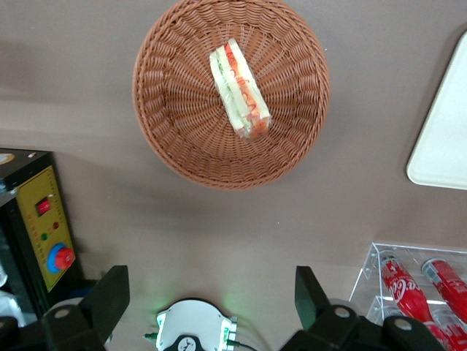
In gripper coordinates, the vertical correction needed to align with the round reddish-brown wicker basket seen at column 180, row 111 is 4 inches up.
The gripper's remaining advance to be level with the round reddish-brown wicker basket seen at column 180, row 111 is 13 inches.
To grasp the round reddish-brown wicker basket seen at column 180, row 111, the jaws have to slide left.
